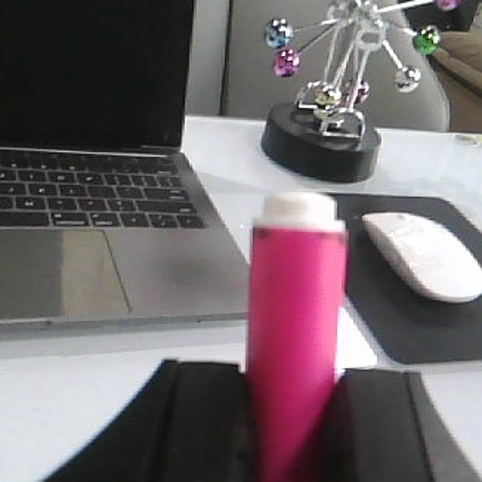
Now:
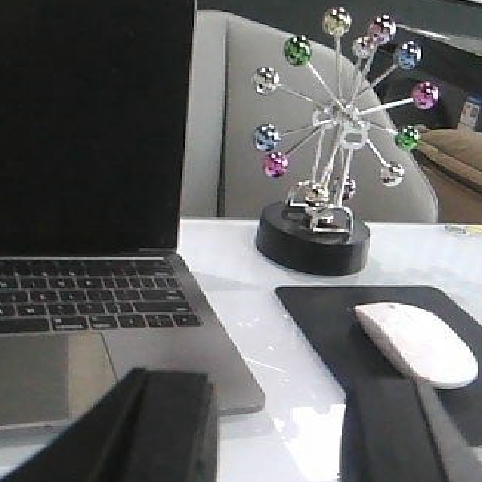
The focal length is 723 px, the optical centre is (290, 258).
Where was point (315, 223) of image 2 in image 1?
[325, 127]
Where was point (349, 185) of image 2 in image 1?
[362, 89]
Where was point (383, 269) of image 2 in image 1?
[392, 178]
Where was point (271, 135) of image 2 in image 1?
[283, 31]
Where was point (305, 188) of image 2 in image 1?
[315, 89]
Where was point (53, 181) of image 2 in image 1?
[52, 67]
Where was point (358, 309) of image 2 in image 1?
[366, 218]
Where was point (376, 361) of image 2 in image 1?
[383, 272]
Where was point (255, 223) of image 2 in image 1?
[261, 124]
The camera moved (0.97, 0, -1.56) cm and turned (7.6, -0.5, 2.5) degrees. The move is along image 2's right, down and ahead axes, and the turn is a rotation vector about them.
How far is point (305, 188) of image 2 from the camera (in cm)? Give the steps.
In image 1: (315, 89)
Lens distortion: small
Without the rotation = (315, 89) rotated by (-7.6, 0.5, -2.5) degrees = (316, 187)
Parallax in x = 316 − 305 = 11 px
Pixels from centre = 316 − 290 = 26 px
Depth = (focal length × move right − pixels from centre × move ahead) / parallax = (723 × 0.97 − 26 × (-1.56)) / 11 = (701.31 − (-40.56)) / 11 = 741.87 / 11 = 67.4 cm
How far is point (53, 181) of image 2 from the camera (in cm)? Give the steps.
In image 1: (52, 67)
Lens distortion: small
Without the rotation = (52, 67) rotated by (-7.6, 0.5, -2.5) degrees = (59, 177)
Parallax in x = 59 − 53 = 6 px, too small to triangulate
Depth by eye ≈ 54.6 cm
